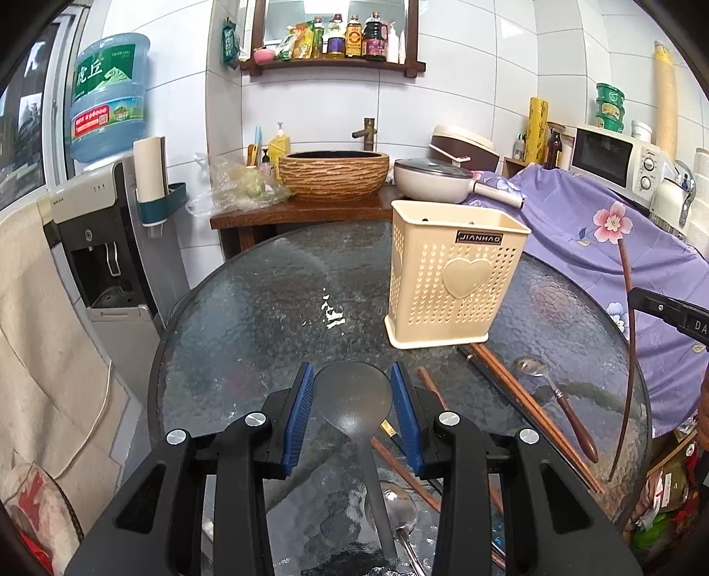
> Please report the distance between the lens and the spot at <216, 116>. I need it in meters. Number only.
0.669
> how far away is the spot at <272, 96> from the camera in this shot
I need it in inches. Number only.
35.0
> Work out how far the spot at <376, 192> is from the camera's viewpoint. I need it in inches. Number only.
34.9
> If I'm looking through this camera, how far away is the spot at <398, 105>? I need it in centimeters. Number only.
97.5
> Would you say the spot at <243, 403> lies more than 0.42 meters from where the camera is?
no
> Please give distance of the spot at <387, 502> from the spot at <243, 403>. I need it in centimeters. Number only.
16.7
